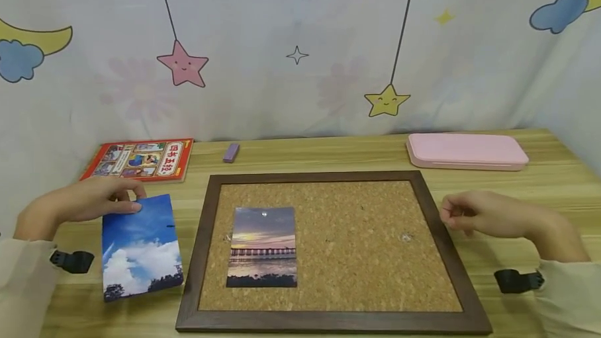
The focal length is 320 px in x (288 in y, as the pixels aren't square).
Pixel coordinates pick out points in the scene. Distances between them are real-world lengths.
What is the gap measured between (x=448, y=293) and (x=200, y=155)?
510 mm

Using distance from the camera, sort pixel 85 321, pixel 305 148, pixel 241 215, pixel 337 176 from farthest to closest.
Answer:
pixel 305 148
pixel 337 176
pixel 241 215
pixel 85 321

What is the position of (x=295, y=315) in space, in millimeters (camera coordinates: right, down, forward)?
(-8, 215, 442)

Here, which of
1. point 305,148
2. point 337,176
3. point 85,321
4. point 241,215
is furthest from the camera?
point 305,148

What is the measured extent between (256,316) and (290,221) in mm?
169

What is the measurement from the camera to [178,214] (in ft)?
1.808

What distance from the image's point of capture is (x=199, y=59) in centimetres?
56.8

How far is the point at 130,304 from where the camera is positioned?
449 mm

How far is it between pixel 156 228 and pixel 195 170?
195 millimetres

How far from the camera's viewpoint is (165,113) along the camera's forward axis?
0.656 metres

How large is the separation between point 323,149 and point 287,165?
9.8 centimetres

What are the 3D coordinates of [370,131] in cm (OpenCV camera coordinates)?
(15.1, -9.3, 72.3)

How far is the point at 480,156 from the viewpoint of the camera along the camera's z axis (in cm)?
63.4

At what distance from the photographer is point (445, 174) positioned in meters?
0.626

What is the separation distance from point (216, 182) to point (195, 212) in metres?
0.081

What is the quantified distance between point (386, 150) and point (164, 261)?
47.8 centimetres

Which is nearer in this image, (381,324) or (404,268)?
(381,324)

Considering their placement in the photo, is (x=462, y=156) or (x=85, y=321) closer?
(x=85, y=321)

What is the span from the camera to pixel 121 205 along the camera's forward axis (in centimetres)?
44.2

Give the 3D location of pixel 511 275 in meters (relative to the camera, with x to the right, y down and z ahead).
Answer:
(0.253, 0.142, 0.427)

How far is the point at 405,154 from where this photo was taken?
26.83 inches

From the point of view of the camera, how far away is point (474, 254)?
0.513 m

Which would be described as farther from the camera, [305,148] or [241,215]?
[305,148]
